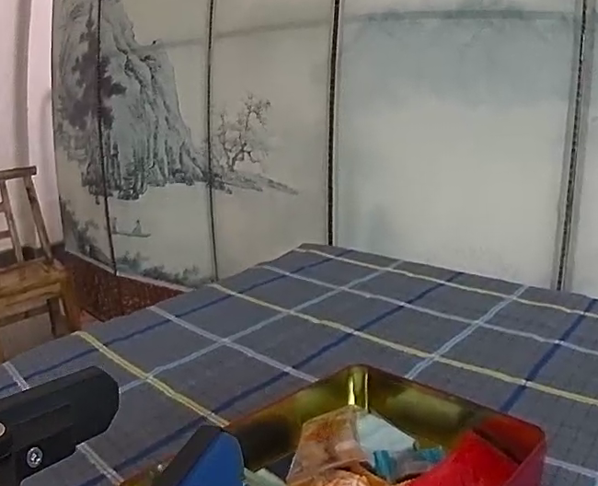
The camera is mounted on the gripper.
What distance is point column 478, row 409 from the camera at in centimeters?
approx. 38.0 centimeters
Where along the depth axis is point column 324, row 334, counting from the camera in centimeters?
approx. 63.7 centimeters
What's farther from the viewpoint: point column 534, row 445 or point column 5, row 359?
point column 5, row 359
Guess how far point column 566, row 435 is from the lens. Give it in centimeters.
approx. 40.6 centimeters
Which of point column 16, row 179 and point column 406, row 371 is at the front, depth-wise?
point column 406, row 371
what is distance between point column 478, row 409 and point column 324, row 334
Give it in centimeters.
approx. 27.5 centimeters
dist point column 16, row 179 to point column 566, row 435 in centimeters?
approx. 229.7 centimeters
